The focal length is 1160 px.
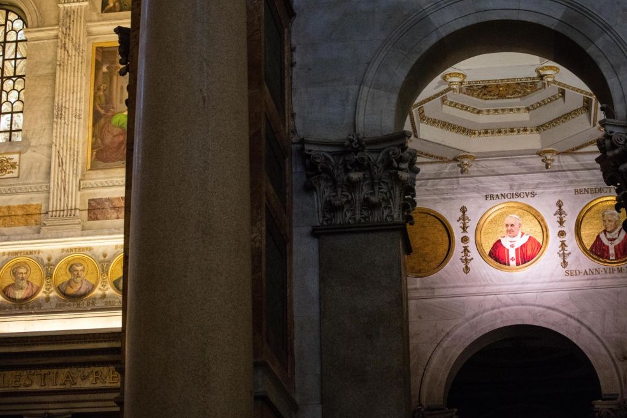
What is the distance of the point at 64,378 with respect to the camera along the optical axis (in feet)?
61.3

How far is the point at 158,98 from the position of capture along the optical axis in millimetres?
7415

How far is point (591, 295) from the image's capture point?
19.9 m

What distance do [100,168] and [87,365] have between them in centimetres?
348

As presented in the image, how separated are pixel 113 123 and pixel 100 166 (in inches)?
32.3

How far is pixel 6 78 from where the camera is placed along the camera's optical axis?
20.9m

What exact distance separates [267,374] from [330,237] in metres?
2.41

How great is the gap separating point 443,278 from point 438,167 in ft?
6.82

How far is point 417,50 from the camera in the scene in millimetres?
12479

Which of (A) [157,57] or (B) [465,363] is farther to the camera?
(B) [465,363]

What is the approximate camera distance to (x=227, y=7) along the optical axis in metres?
7.80

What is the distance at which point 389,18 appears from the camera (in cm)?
1264

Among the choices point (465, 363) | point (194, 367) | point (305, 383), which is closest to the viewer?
point (194, 367)

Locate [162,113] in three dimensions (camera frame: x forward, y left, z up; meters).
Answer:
(7.37, 0.96, 0.61)

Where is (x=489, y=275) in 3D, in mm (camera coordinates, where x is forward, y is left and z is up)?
(20386, -3101, -1176)

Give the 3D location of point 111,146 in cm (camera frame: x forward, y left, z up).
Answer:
(2006, 350, 108)

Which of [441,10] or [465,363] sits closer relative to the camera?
[441,10]

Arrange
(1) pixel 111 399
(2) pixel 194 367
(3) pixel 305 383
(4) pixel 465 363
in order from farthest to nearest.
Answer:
(4) pixel 465 363
(1) pixel 111 399
(3) pixel 305 383
(2) pixel 194 367

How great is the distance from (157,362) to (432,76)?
23.4 ft

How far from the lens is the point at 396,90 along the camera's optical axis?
40.6 feet

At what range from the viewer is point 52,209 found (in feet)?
64.6

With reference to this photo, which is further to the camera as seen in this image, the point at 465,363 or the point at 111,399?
the point at 465,363

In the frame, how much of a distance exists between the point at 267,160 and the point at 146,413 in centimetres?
446
